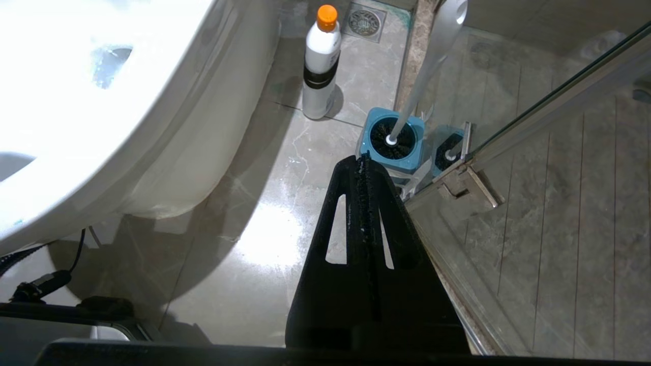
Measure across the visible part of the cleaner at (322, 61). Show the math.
True size ≈ 5.7 cm
Edge pixels: (305, 60), (337, 63)
Size in pixels = sqrt((337 - 305)^2 + (63 - 60)^2) = 32 px
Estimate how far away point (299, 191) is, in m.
0.68
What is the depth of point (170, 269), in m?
0.62
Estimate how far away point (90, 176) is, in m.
0.27
